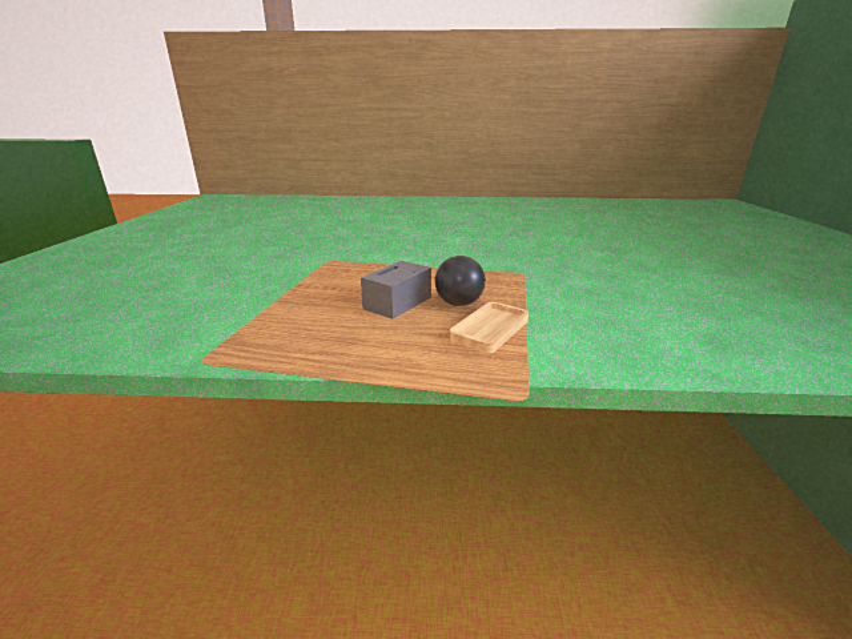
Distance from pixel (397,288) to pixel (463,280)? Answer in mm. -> 89 mm
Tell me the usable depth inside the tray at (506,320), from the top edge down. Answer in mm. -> 8 mm
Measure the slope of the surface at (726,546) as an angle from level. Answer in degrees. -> 0°
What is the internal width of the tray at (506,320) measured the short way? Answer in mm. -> 50 mm
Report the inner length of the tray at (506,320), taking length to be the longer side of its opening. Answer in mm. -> 103 mm
